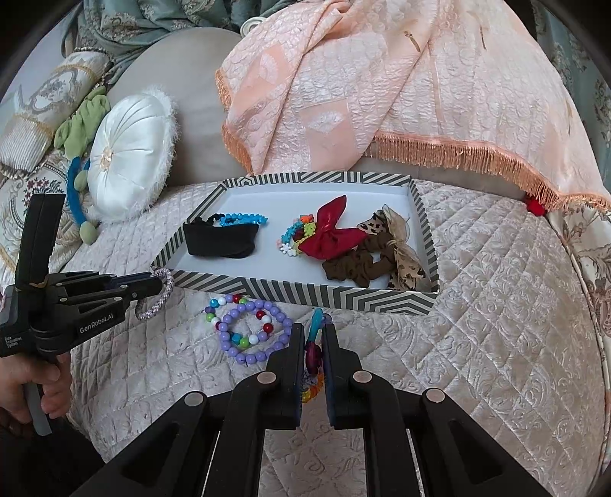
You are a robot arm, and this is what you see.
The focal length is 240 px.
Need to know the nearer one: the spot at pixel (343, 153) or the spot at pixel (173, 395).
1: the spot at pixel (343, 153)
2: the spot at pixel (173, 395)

2

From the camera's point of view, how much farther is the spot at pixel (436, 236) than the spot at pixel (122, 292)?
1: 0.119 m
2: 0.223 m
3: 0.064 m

1

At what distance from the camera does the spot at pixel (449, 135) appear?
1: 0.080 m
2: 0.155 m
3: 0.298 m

3

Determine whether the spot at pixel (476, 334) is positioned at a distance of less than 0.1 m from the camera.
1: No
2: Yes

1

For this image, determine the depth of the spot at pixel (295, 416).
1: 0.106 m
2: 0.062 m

2

